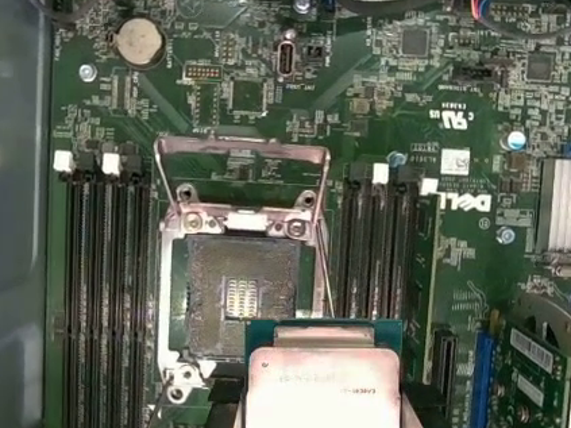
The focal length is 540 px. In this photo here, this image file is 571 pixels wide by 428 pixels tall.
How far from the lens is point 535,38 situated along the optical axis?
233 mm

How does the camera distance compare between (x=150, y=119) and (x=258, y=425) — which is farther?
(x=150, y=119)

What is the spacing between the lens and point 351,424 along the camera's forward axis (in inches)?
5.70

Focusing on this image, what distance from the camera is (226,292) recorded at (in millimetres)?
248

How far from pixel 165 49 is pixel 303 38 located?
6.3 cm

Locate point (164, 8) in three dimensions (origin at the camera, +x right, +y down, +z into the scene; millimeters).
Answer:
(-55, -93, 238)

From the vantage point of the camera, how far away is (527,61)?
241mm

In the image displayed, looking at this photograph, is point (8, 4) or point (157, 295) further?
point (157, 295)

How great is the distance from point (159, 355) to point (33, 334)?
0.191 feet

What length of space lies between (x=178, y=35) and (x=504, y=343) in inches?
7.80

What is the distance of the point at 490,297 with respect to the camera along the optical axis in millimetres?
252

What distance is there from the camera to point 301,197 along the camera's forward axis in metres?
0.246

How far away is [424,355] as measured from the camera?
226 millimetres

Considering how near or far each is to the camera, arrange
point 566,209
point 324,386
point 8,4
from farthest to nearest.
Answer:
point 566,209 > point 8,4 > point 324,386

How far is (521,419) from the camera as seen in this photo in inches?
8.22

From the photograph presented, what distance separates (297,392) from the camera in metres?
0.144

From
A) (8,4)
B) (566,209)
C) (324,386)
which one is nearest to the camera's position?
(324,386)

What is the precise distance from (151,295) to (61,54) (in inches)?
4.61

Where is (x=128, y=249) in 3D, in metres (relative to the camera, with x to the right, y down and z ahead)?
(-0.072, 0.016, 0.248)

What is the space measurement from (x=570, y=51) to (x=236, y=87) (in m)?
0.155

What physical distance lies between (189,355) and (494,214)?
0.157 metres

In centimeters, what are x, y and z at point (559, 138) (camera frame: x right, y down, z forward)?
(12.8, -3.5, 24.5)

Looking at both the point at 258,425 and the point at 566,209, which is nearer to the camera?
the point at 258,425
